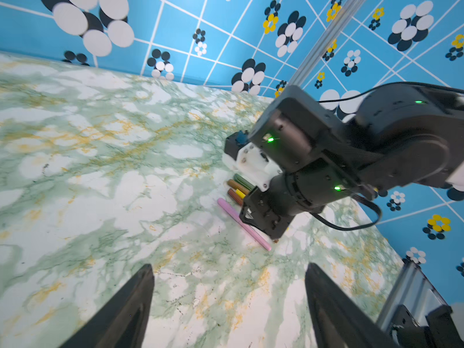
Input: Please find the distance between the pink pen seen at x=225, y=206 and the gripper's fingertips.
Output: 30.5 cm
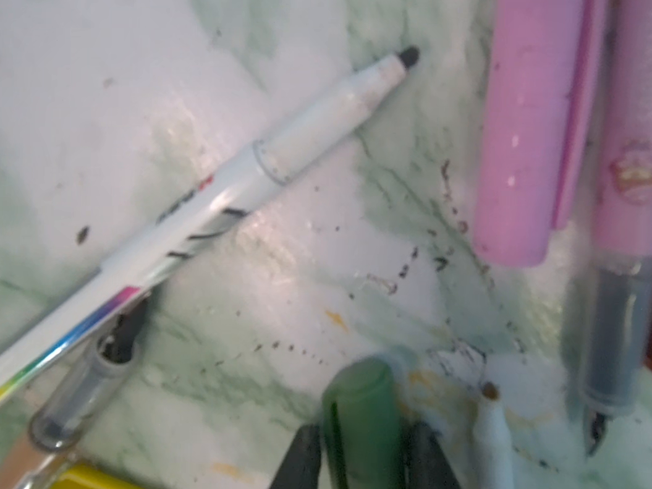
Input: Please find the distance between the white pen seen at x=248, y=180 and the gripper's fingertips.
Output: 6.2 cm
